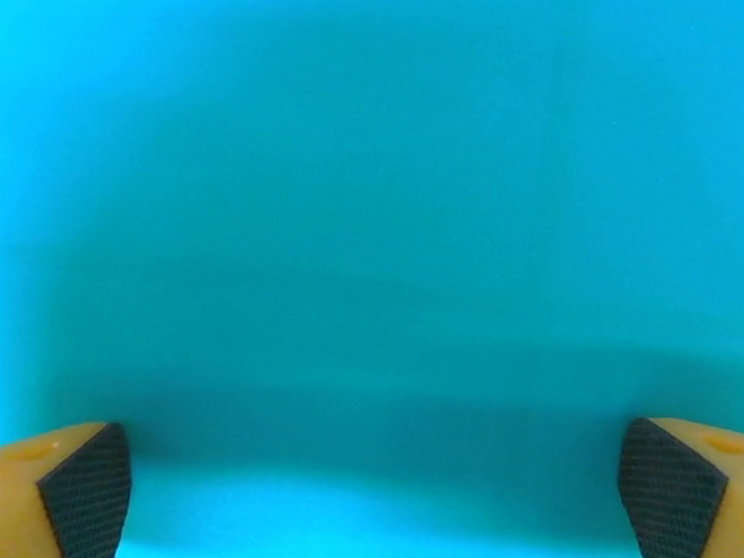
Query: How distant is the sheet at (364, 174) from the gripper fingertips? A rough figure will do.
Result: 0.04 metres
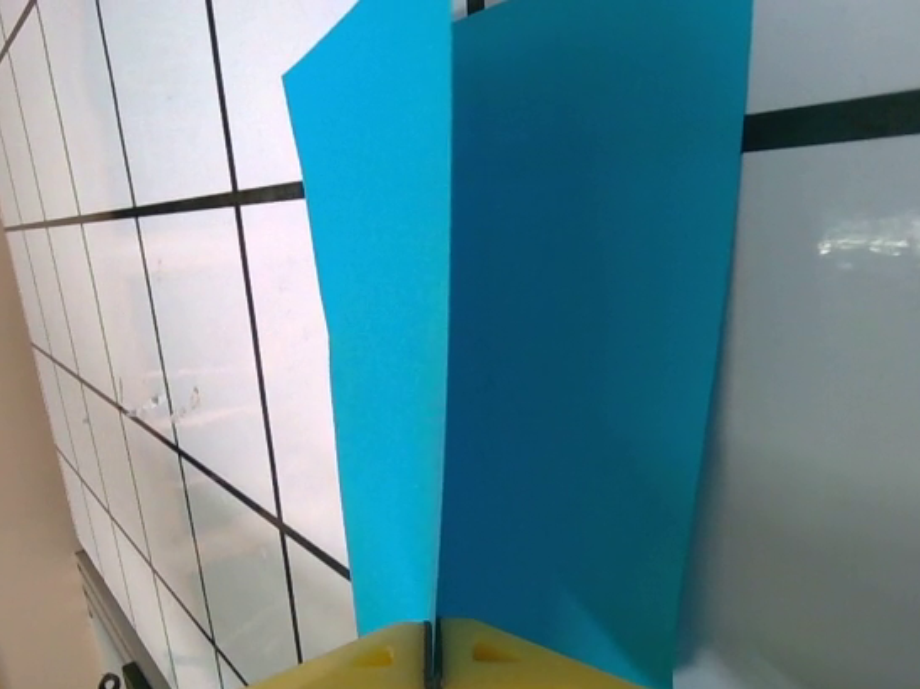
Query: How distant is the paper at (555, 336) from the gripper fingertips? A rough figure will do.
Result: 0.05 metres
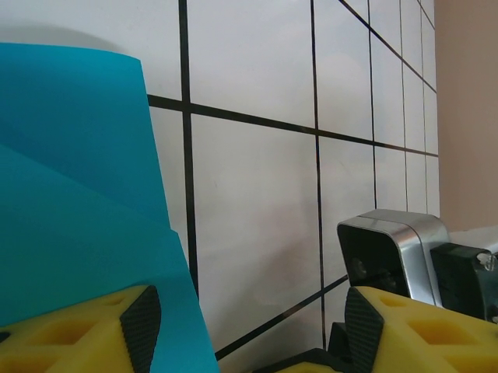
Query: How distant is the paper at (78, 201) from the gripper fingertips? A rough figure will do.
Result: 0.06 metres
